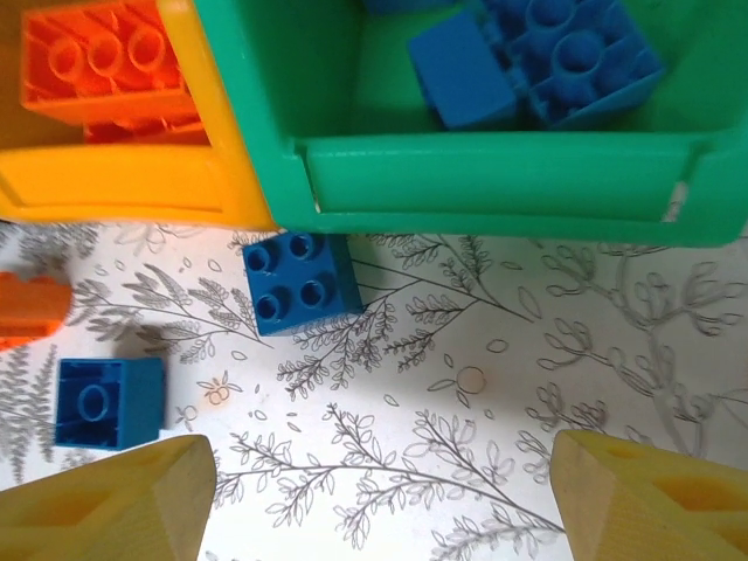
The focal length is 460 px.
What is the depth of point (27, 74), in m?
0.15
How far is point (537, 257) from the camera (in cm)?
14.6
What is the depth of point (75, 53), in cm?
14.8
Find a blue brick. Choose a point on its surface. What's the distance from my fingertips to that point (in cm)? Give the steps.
Where the fingertips would meet: pixel (383, 454), depth ≈ 9.3 cm
Blue brick: pixel (110, 400), depth ≈ 16.3 cm
Ahead = object depth − fingertip depth = 16.3 − 9.3 = 7.0 cm
Right of the fingertips ≈ -9.8 cm
Down from the fingertips ≈ 0.8 cm
Distance = √(ahead² + right² + down²) = √(7.0² + (-9.8)² + 0.8²) = 12.1 cm
